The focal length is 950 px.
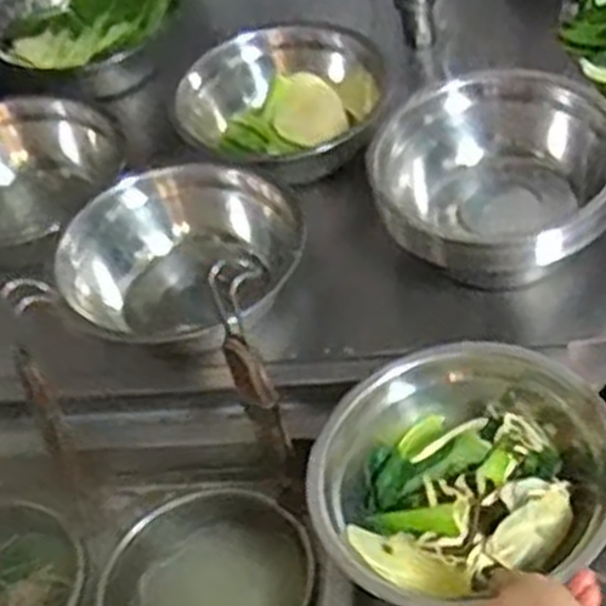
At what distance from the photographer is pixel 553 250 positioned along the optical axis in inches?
28.18

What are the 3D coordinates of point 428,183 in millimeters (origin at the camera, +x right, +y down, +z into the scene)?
(101, -91, 774)

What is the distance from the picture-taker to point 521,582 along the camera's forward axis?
0.455 m

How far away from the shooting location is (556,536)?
0.568 meters

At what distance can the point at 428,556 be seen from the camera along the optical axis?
57.2cm

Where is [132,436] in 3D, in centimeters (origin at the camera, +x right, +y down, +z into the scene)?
(-12.4, 10.3, 73.2)

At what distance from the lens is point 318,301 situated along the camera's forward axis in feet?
2.704

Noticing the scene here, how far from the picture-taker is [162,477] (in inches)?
29.74

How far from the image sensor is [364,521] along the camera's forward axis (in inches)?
23.83

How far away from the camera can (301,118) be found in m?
0.923

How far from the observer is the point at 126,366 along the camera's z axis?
0.777 metres

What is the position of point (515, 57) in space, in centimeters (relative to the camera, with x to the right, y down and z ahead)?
(21.9, -24.4, 99.7)
